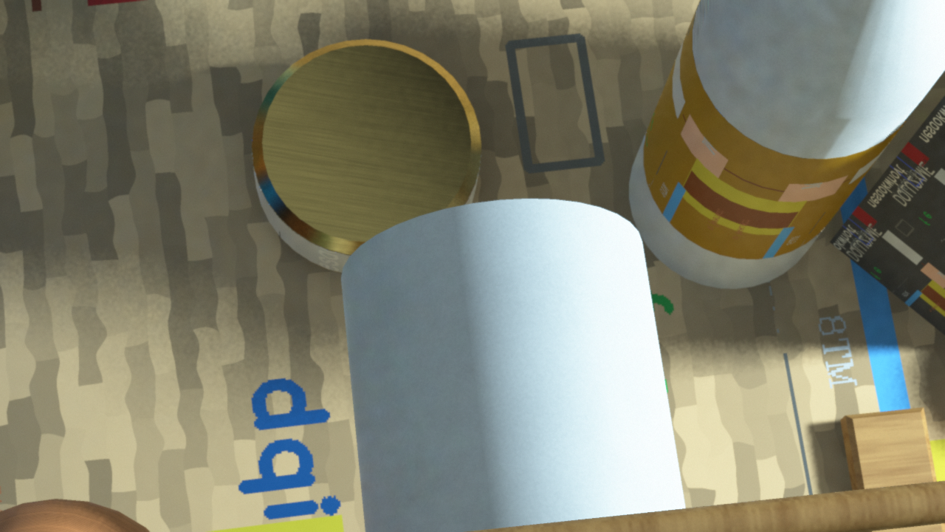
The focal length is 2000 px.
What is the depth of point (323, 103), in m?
0.74
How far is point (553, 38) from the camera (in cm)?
79.3
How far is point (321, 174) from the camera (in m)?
0.73
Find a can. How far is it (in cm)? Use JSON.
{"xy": [361, 146], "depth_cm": 73.8}
